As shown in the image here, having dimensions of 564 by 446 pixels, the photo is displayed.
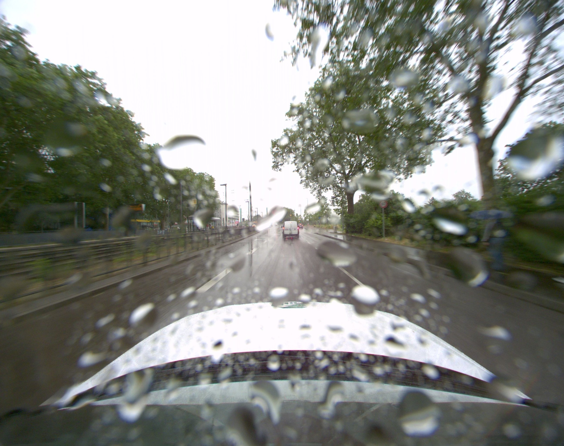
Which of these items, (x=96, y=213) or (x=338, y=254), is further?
(x=96, y=213)

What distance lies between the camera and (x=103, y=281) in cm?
527

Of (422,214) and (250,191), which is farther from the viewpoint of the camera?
(250,191)

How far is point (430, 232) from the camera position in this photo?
36.8 feet

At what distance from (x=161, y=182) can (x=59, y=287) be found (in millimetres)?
37334

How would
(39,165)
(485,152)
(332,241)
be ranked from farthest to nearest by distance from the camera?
(39,165) > (332,241) > (485,152)

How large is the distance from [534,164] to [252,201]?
40709 millimetres

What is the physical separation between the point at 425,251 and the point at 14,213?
50.7 m

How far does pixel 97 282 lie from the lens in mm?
5122

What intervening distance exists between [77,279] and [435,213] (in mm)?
13707

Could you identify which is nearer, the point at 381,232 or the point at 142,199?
the point at 381,232

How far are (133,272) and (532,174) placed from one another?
5289 cm

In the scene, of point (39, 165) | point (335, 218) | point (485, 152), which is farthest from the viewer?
point (335, 218)

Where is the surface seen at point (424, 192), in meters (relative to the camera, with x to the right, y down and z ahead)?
(9.62, -2.03, 14.66)

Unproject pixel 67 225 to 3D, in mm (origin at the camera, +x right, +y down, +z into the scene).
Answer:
(-27446, 400, 26553)

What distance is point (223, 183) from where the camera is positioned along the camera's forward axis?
17.6 m

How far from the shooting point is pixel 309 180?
3028 centimetres

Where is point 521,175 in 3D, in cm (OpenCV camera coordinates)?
(3549, -680, 3175)

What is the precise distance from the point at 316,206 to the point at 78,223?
56.6 m

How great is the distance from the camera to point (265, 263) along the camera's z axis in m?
8.01

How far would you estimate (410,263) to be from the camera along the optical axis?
315 inches

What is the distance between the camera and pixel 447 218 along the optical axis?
1001 centimetres

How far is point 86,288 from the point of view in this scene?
4.69m
